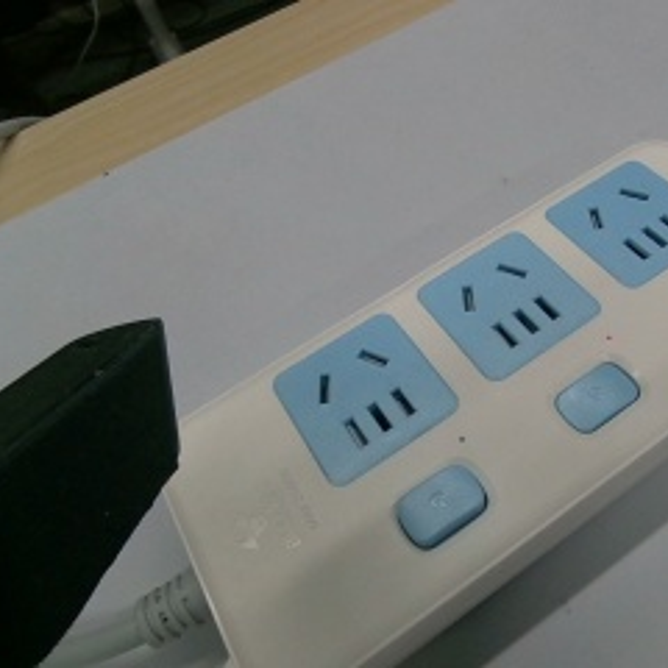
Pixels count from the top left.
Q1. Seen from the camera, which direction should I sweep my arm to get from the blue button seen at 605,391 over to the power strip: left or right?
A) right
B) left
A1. B

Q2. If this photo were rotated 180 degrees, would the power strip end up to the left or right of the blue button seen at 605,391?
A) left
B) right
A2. B

